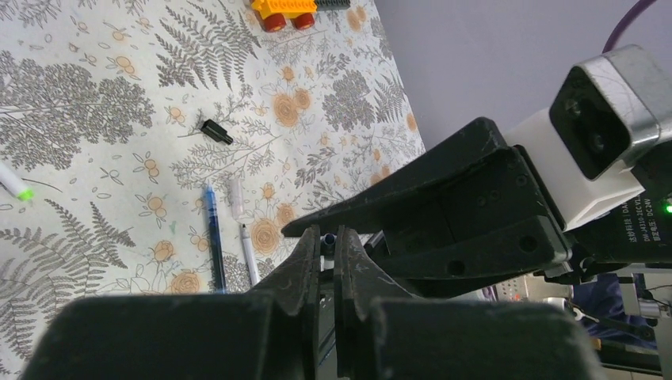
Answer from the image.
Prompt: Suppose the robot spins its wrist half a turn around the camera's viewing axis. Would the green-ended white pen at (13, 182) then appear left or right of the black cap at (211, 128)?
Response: Right

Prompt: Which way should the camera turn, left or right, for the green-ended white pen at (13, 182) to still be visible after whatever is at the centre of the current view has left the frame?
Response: Left

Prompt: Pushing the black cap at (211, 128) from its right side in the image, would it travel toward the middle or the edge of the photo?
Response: The edge

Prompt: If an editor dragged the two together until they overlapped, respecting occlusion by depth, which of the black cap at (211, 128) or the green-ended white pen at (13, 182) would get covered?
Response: The black cap

